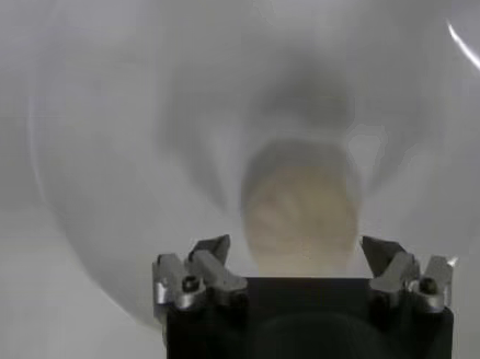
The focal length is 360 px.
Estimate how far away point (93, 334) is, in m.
0.248
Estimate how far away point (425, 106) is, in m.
0.257
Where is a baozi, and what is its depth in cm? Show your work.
Position in the image: (300, 210)
Edges: (244, 221), (356, 221)
Apparent span = 356 - 244 = 112 px
Actual span ≈ 8.1 cm
Depth = focal length * actual span / apparent span = 360 * 8.1 / 112 = 26.0 cm
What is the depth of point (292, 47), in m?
0.244
